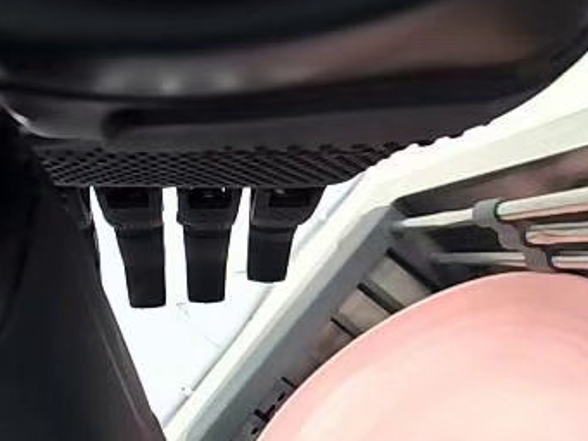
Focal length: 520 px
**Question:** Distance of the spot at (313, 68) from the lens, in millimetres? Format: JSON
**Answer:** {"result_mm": 57}

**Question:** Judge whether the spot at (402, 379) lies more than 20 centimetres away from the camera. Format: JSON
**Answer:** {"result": true}

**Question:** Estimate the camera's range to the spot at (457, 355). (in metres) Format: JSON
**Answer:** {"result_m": 0.30}

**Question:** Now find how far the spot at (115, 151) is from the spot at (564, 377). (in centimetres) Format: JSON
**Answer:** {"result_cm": 24}

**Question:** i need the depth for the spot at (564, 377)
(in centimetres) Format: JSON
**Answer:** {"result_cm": 24}

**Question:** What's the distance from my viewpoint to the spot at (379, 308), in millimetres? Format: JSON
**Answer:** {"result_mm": 425}

